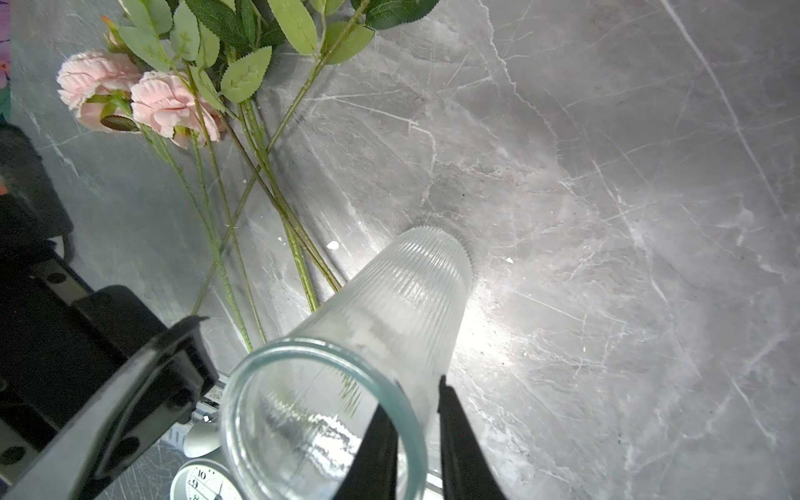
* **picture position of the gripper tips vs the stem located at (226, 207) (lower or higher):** Lower
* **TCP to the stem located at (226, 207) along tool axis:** 0.234 metres
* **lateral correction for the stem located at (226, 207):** Left
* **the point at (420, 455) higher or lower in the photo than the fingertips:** Lower
